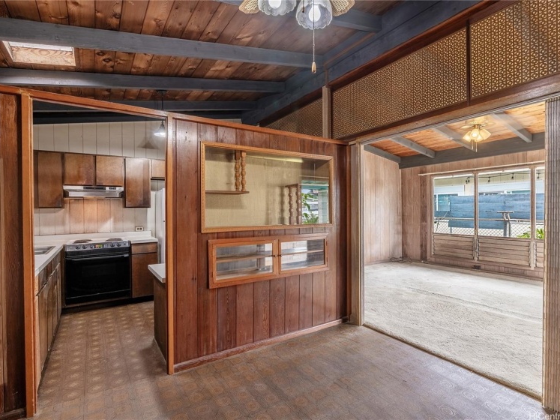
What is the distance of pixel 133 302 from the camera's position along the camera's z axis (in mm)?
4358

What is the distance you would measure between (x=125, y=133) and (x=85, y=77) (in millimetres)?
1637

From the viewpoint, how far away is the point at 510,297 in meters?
4.64

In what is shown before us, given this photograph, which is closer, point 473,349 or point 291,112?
point 473,349

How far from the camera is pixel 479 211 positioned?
6778 millimetres

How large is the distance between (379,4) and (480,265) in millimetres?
6253

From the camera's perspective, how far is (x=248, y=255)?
2899 millimetres

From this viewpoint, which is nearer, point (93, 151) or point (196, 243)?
point (196, 243)

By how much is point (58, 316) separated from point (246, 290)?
2.40 metres

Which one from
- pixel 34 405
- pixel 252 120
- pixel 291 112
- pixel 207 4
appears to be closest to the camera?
pixel 34 405

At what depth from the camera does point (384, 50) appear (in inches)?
113

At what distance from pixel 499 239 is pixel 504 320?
11.3 ft

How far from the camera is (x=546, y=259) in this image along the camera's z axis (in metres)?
2.02

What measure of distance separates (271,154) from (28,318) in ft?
7.80

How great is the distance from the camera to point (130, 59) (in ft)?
10.3

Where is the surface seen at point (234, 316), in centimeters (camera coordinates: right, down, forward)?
(-44, 103, 278)

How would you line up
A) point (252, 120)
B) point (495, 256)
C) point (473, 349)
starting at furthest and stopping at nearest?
point (495, 256) > point (252, 120) > point (473, 349)

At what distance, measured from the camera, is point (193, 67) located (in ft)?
11.3

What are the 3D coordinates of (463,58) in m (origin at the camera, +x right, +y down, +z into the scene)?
(1.49, -1.22, 2.37)

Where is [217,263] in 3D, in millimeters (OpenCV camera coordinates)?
(-590, 502, 2706)

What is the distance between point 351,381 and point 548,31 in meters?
2.82

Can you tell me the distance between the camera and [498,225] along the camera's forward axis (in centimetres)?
650

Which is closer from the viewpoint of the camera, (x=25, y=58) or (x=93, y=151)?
(x=25, y=58)
